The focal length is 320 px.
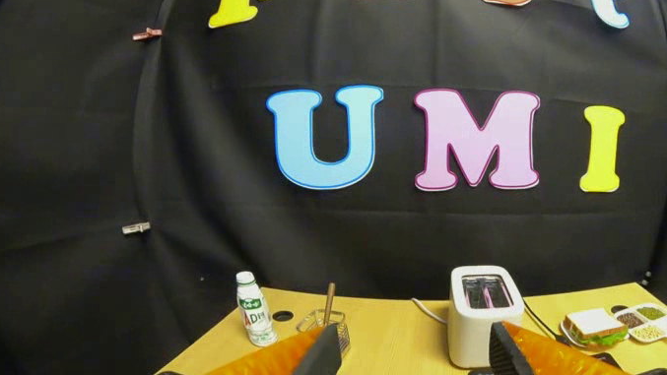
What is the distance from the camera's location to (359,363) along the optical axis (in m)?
0.55

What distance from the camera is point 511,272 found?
2.610 ft

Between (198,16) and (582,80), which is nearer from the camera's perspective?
(582,80)

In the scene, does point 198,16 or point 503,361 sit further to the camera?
point 198,16

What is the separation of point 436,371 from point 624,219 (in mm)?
831

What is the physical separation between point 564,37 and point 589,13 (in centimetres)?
19.8

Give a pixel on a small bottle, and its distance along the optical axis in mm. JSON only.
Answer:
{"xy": [255, 309], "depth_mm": 613}

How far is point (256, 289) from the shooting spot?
2.070 ft

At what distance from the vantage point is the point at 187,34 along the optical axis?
939mm

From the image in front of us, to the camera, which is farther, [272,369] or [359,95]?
[359,95]

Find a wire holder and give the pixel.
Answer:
(344, 338)

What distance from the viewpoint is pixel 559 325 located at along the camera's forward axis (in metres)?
0.53

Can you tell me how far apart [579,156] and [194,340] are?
58.81 inches

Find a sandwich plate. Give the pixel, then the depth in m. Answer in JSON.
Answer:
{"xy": [594, 327], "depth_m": 0.423}

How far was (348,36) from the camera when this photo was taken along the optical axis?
853 millimetres

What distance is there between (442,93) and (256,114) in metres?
0.56

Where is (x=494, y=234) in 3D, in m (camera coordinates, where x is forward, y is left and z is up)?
(0.809, -0.454, -0.159)

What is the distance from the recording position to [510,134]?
772mm

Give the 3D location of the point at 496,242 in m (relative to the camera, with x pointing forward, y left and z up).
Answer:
(0.808, -0.461, -0.186)

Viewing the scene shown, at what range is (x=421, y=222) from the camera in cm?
85.9

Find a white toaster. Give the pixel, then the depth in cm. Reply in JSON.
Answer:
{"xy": [484, 311], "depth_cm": 45.1}
